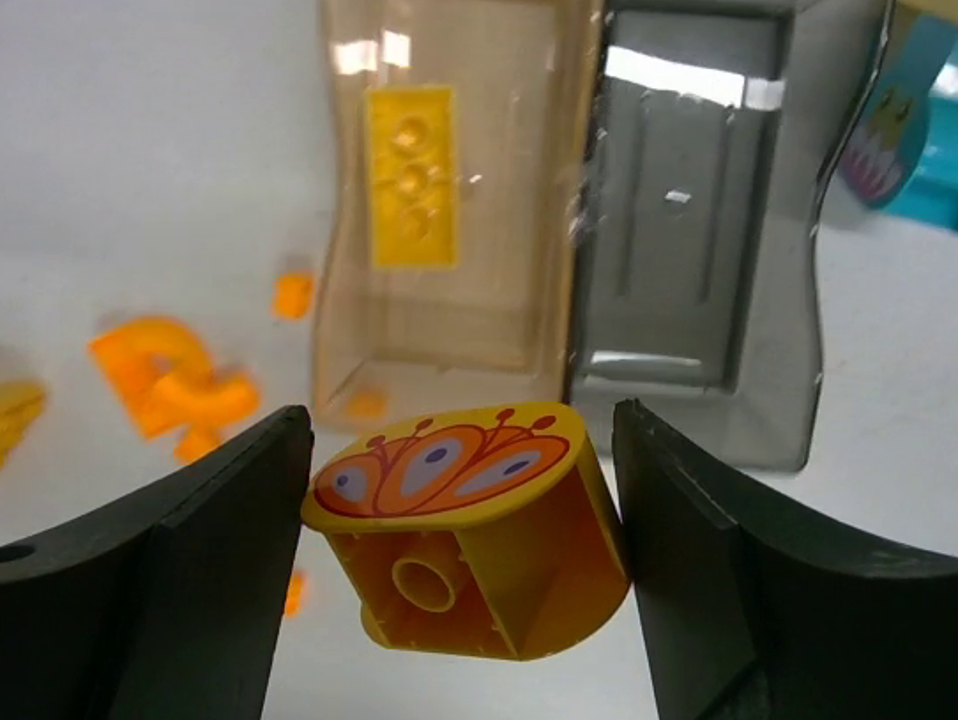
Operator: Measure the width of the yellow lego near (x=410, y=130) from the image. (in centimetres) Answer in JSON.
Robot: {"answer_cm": 3}
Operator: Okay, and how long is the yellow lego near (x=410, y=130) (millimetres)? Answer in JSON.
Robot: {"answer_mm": 62}
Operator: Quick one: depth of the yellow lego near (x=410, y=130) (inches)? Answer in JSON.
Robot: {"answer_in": 10}
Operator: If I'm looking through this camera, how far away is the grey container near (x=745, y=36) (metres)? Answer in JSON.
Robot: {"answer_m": 0.25}
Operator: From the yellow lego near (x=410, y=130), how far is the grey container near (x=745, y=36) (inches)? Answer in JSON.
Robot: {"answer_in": 5}
